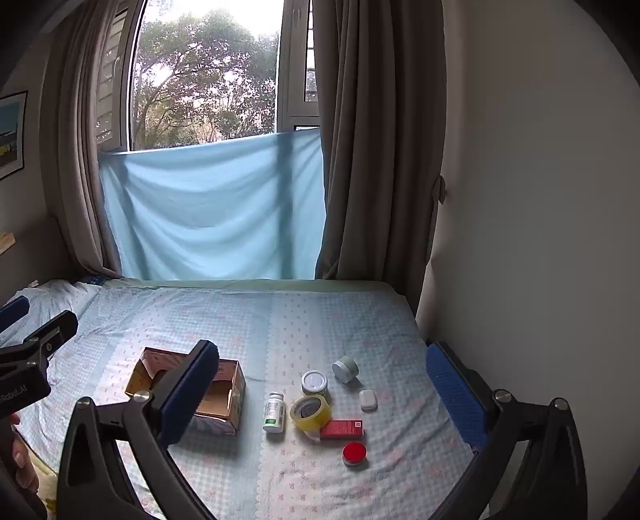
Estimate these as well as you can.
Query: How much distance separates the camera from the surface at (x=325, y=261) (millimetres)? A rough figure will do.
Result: 1081mm
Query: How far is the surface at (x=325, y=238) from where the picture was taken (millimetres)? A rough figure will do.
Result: 1009mm
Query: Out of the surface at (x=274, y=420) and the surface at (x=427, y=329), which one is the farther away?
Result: the surface at (x=427, y=329)
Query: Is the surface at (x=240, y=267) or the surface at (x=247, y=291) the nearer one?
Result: the surface at (x=247, y=291)
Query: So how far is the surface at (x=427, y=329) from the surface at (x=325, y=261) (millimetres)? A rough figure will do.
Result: 550mm
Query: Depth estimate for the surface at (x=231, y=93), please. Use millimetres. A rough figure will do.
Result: 871mm
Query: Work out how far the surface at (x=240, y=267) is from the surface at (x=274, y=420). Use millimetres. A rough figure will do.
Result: 900mm
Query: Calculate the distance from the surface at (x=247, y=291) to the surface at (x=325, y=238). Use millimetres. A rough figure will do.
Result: 389mm
